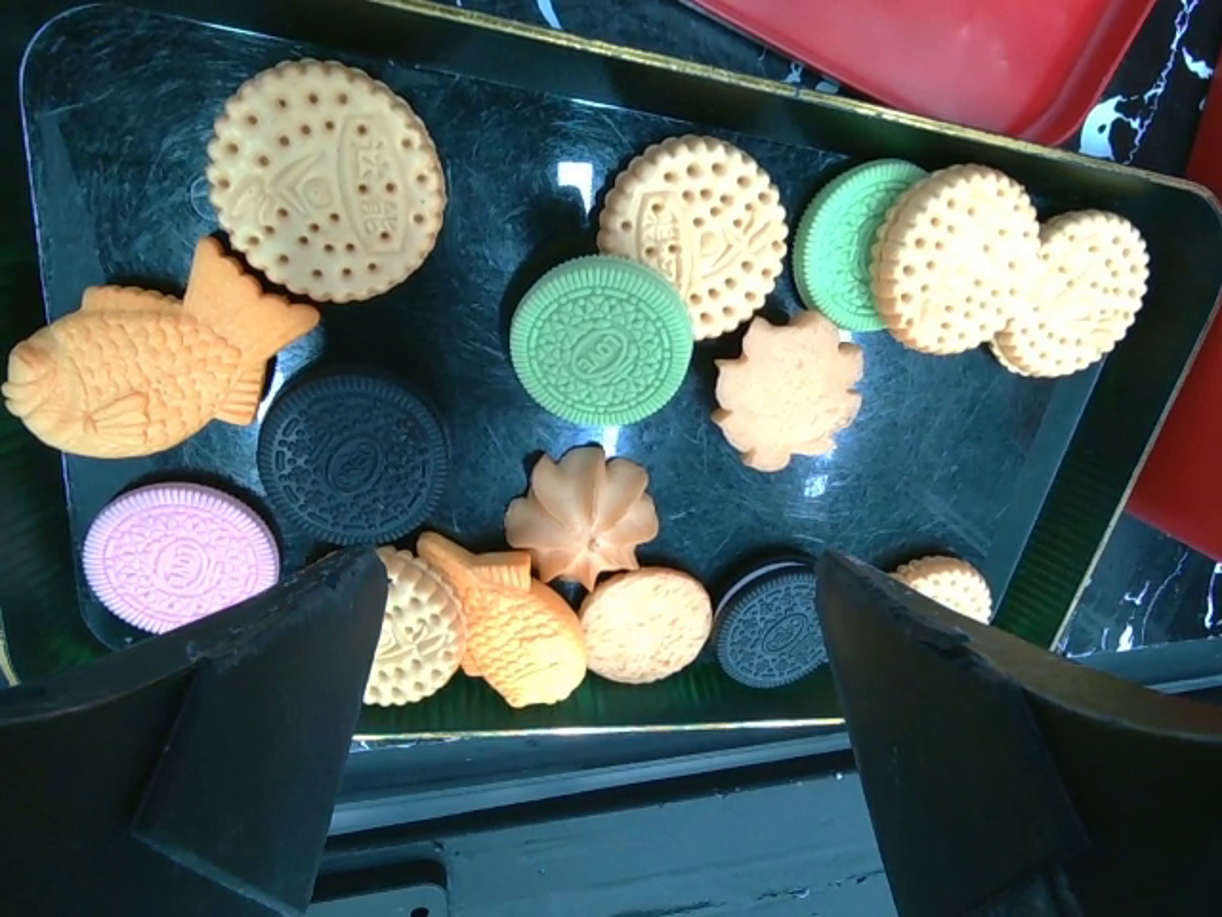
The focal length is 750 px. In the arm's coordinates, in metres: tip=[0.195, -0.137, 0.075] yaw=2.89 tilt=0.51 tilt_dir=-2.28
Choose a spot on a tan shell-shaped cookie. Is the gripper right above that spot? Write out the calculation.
Tan shell-shaped cookie: pixel (583, 516)
Going straight down, the gripper lands at: (551, 445)
Error right in the image ≈ 0.006 m
Error up in the image ≈ -0.017 m
Image right, in the arm's axes = (cos(yaw), sin(yaw)) = (cos(2.89), sin(2.89)) = (-0.969, 0.249)
Image up, in the arm's axes = (-sin(yaw), cos(yaw)) = (-0.249, -0.969)
Move = error right · image right + error up · image up = 0.006 · (-0.969, 0.249) + (-0.017) · (-0.249, -0.969) = (-0.002, 0.018) m
New position = tip + move = (0.195, -0.137) + (-0.002, 0.018) = (0.193, -0.119) m
Distance to move = √((-0.002)² + 0.018²) = 0.018 m
Lined up (within 0.02 m)? 0.018 < 0.02, so yes
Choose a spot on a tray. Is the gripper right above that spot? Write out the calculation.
Tray: pixel (944, 467)
Going straight down, the gripper lands at: (551, 445)
Error right in the image ≈ 0.127 m
Error up in the image ≈ -0.018 m
Image right, in the arm's axes = (cos(yaw), sin(yaw)) = (cos(2.89), sin(2.89)) = (-0.969, 0.249)
Image up, in the arm's axes = (-sin(yaw), cos(yaw)) = (-0.249, -0.969)
Move = error right · image right + error up · image up = 0.127 · (-0.969, 0.249) + (-0.018) · (-0.249, -0.969) = (-0.119, 0.049) m
New position = tip + move = (0.195, -0.137) + (-0.119, 0.049) = (0.076, -0.088) m
Distance to move = √((-0.119)² + 0.049²) = 0.129 m
Lined up (within 0.02 m)? 0.129 ≥ 0.02, so no
